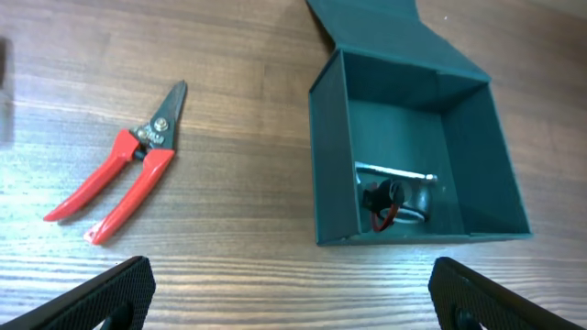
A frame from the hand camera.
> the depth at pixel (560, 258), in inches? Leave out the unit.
15.7
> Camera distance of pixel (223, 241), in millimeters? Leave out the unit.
272
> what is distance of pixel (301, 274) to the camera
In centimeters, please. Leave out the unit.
28.4
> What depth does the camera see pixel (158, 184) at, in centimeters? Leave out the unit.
27.0
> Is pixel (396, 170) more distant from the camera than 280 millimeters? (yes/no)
yes
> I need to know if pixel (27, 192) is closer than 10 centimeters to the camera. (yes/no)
no
